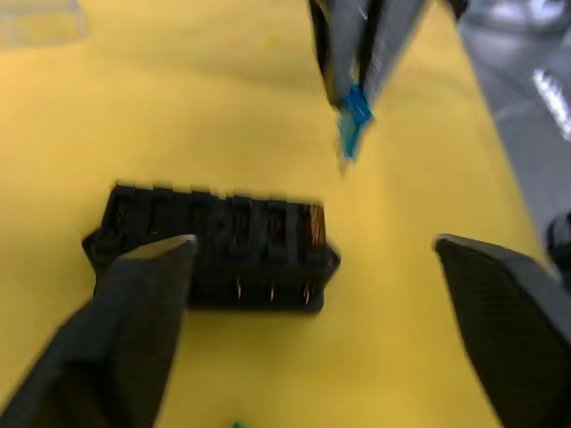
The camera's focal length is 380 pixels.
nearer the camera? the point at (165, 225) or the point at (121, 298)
The point at (121, 298)
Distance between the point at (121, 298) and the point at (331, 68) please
0.071 m
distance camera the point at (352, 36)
0.093 m
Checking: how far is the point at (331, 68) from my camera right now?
0.094 m
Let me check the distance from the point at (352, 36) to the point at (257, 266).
0.088 m
